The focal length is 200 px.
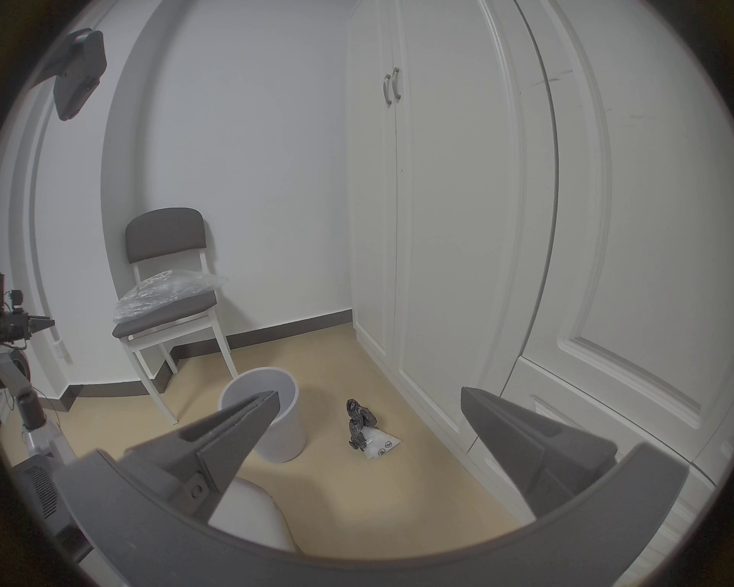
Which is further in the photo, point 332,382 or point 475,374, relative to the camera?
point 332,382

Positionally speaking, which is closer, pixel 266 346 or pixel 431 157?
pixel 431 157

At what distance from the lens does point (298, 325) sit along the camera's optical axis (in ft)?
3.760

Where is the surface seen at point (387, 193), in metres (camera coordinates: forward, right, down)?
(0.549, 0.062, -0.303)

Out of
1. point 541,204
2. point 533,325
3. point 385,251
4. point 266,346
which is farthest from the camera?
point 266,346

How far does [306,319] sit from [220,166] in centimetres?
94.4

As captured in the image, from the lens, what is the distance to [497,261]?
0.989 ft

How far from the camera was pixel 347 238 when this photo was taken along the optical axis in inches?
43.77

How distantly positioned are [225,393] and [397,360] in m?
0.560

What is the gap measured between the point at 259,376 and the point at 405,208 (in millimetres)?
655

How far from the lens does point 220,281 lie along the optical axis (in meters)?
0.626

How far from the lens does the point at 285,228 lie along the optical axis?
94.1cm

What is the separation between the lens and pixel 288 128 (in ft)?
2.500

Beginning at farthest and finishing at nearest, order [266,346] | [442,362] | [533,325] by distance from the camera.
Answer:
[266,346] > [442,362] > [533,325]

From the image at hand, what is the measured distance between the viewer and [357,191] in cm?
72.7

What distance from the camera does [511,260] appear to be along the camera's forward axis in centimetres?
27.5

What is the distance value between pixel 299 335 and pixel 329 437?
695 mm

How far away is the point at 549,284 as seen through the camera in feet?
0.734

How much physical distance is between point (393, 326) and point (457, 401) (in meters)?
0.313

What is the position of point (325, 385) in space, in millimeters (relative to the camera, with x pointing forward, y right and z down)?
(794, -177, 388)

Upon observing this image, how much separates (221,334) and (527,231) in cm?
88.0

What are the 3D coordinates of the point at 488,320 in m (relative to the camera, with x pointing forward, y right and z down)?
(0.337, 0.228, 0.048)

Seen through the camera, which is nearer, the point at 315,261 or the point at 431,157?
the point at 431,157
